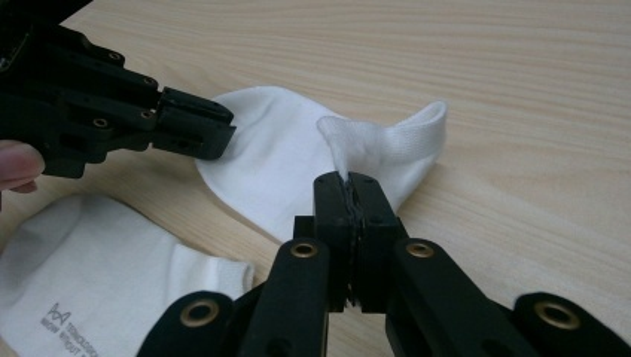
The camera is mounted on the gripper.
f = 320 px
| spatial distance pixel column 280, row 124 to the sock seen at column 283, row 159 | 2.6 centimeters |
